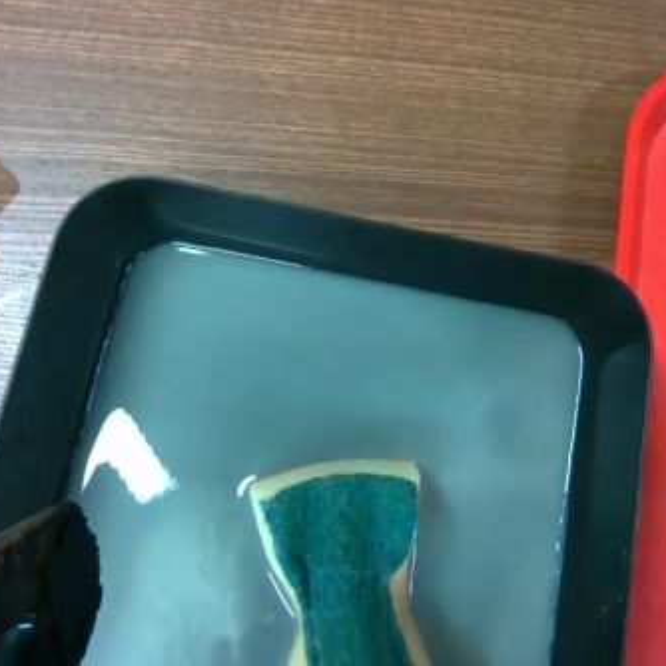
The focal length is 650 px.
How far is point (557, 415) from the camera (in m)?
0.24
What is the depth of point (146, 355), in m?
0.23
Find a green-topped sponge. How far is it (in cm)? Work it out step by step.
Pixel: (335, 507)
Edge pixels: (274, 569), (412, 561)
Span in the image = sqrt((412 - 274)**2 + (569 - 561)**2) = 138 px
True span ~ 4.2 cm
Depth = focal length * true span / span in the image = 650 * 4.2 / 138 = 19.8 cm
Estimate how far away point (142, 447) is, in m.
0.22
